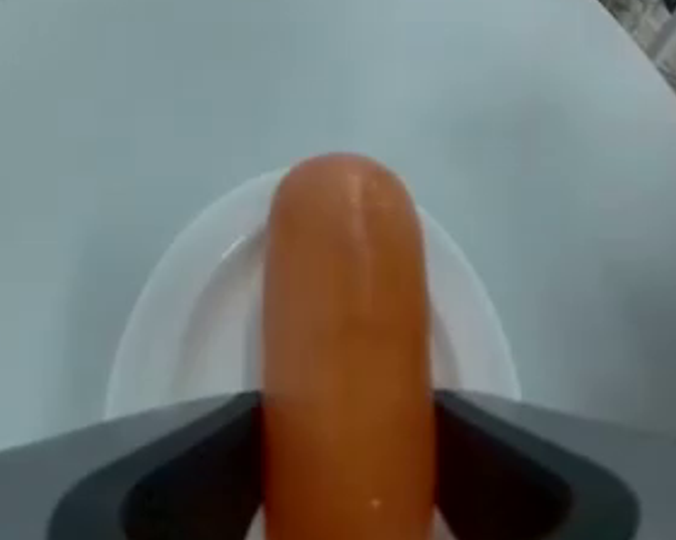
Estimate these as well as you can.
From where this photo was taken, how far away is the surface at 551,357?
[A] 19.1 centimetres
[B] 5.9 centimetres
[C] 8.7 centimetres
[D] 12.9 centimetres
D
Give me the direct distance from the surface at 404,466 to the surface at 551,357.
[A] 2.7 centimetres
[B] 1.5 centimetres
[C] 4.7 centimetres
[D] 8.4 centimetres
D
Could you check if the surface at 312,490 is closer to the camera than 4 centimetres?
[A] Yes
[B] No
B
